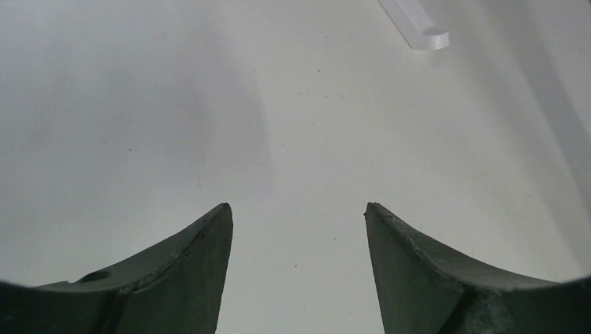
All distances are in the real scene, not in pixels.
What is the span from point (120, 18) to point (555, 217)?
45.3 centimetres

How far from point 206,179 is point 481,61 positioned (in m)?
0.363

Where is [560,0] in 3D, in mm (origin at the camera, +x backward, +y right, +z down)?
(-552, 441, -277)

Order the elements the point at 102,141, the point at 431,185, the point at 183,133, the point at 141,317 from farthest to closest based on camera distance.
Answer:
the point at 431,185 → the point at 183,133 → the point at 102,141 → the point at 141,317

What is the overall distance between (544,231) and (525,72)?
8.55 inches

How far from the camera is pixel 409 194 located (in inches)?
11.61

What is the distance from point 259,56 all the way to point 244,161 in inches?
3.92

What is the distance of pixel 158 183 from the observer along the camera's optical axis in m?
0.225

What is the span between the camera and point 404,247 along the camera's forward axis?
3.66 inches

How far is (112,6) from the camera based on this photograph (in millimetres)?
261

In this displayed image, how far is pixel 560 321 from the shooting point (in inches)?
1.62

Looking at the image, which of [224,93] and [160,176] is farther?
[224,93]

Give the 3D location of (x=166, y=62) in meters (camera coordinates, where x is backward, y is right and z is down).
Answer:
(-0.260, -0.098, -0.079)

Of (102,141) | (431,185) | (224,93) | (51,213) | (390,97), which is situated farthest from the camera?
(390,97)

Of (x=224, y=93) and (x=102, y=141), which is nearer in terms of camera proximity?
(x=102, y=141)

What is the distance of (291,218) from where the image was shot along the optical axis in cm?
24.9

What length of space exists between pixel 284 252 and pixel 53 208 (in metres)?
0.144

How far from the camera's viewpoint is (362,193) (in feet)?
0.912

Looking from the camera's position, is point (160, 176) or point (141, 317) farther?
point (160, 176)

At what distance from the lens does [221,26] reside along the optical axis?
0.290 m

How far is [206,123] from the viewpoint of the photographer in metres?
0.252

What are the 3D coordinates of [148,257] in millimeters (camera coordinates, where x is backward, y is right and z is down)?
(-88, -38, 24)

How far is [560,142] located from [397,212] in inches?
10.84
